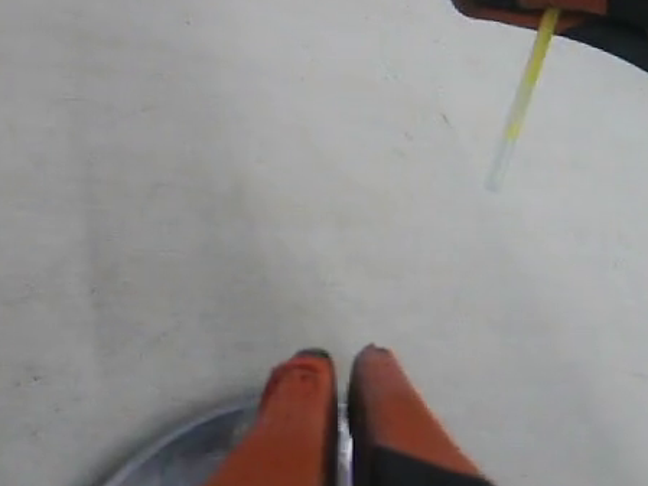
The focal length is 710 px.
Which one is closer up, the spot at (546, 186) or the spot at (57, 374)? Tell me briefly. Should be the spot at (57, 374).
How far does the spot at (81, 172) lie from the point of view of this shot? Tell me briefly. Maybe 362 mm.
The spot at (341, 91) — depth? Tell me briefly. Looks like 513 mm.
